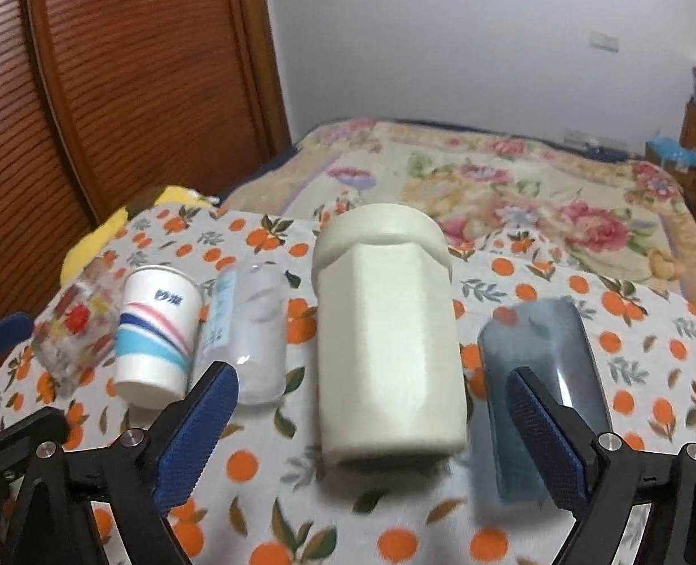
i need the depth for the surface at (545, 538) 5.0 in
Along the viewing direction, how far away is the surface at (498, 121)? 67.7 in
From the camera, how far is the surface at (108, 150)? 25.8 in
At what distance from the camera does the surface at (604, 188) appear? 32.3 in
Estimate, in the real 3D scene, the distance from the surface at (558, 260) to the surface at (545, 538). 19.7 in
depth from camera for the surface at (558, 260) 20.4 in
